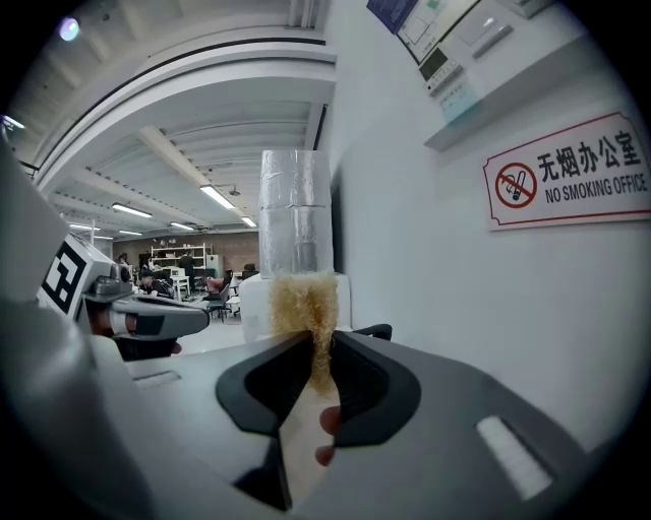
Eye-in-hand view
From where the picture was taken, the surface at (233, 302) is about 119.7 in away.
From where the picture was taken, the surface at (328, 360) is about 3.9 in away.
From where the picture was taken, the surface at (290, 208) is about 28.1 in away.
From where the picture was taken, the surface at (390, 263) is about 16.6 in away.
From where the picture was taken, the surface at (395, 373) is about 2.1 in away.
From where the picture was taken, the surface at (233, 318) is about 120.5 in away.
The distance between the lens and the surface at (315, 180) is 29.2 in.
